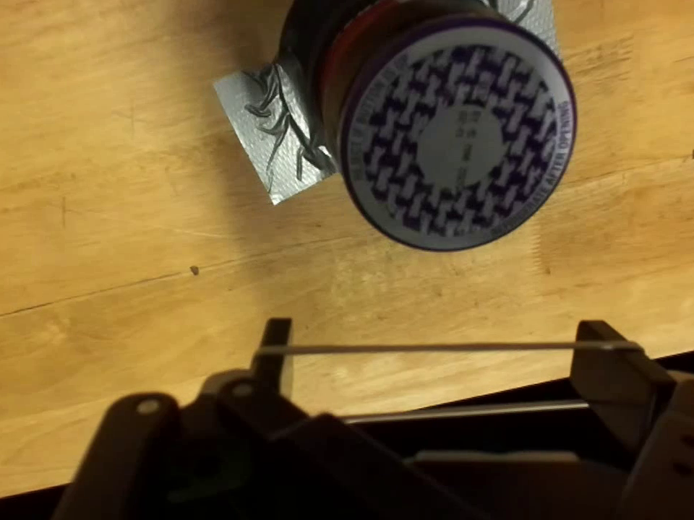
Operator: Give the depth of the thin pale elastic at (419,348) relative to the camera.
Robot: approx. 33.7 centimetres
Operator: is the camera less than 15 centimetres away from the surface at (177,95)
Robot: no
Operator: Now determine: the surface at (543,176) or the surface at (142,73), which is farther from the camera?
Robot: the surface at (142,73)
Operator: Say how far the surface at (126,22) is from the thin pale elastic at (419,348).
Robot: approx. 24.1 centimetres
